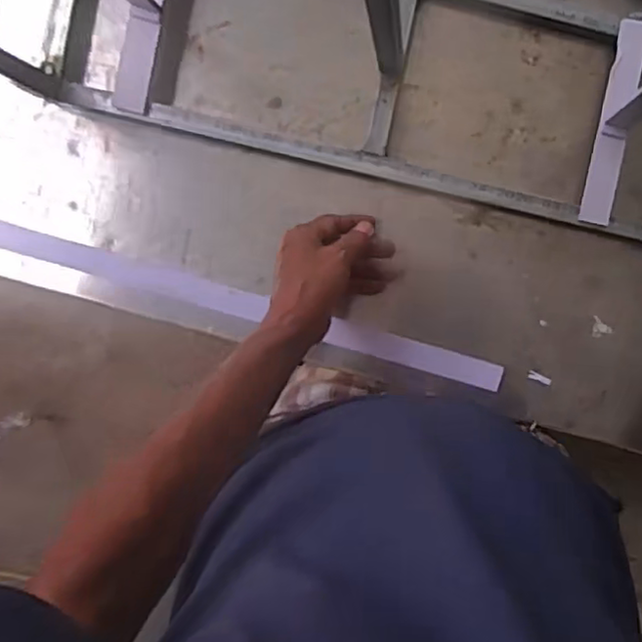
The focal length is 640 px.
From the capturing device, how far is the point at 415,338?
2.156 ft

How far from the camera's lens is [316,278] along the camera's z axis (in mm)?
536

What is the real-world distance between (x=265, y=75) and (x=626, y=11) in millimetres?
359

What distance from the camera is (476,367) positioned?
627 mm

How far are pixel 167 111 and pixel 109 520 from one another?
0.375m

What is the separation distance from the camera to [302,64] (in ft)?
2.115

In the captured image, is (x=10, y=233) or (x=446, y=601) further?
(x=10, y=233)

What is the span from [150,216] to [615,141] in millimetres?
451

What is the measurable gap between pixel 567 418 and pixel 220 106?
0.459 metres

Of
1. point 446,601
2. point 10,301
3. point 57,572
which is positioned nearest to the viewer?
point 446,601

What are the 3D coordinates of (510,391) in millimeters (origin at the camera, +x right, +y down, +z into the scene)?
(198, 73, 628)

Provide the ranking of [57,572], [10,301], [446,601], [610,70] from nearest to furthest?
[446,601], [57,572], [610,70], [10,301]

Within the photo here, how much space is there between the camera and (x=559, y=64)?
1.949 feet

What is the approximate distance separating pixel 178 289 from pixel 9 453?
108.6 centimetres

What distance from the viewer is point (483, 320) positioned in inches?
24.92

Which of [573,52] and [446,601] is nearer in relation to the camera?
[446,601]

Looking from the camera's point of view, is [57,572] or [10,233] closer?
[57,572]

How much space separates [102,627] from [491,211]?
45.2cm

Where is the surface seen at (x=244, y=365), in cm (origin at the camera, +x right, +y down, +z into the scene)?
(-4.7, 3.4, 49.8)

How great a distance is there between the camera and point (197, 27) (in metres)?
0.651

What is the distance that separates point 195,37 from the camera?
65.2cm

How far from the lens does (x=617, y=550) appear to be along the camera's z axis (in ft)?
1.336

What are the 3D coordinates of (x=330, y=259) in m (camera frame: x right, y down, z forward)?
(0.016, -0.050, 0.544)
